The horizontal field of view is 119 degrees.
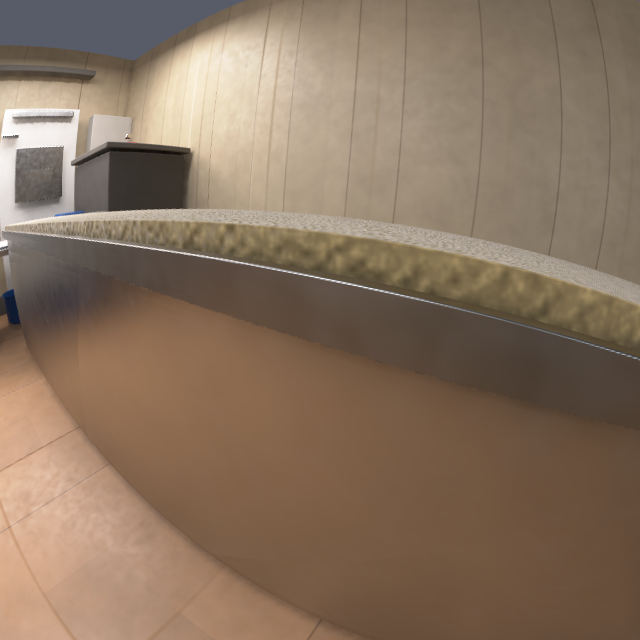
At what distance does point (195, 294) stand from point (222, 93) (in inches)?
117.38

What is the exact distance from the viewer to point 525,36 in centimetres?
108.6

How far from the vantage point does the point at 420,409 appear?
284 millimetres

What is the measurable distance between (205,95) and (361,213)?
2090 millimetres

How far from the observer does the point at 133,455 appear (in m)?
0.783

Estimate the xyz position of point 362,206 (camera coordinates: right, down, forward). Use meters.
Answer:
(0.299, -0.797, 2.057)

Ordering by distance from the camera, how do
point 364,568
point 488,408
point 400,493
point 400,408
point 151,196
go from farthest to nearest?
point 151,196 → point 364,568 → point 400,493 → point 400,408 → point 488,408

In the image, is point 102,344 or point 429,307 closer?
point 429,307

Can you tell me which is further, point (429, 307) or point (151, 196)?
point (151, 196)

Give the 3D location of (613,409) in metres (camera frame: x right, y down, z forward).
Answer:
(0.230, 0.070, 0.156)

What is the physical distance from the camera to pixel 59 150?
2.242 m

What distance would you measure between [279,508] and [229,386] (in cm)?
24.2

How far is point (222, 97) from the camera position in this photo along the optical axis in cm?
229.0

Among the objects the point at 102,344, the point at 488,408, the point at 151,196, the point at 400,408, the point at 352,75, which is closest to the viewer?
the point at 488,408

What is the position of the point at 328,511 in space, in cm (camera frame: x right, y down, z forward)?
(1.3, 28.6, 40.0)

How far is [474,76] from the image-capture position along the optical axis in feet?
4.559

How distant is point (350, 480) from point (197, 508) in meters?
0.545

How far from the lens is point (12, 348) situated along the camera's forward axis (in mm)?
1718

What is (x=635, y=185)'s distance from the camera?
1081 mm

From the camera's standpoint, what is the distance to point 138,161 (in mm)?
2178

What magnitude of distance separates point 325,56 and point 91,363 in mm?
2505

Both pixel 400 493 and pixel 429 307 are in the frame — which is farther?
pixel 400 493

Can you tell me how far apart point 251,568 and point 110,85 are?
5071mm
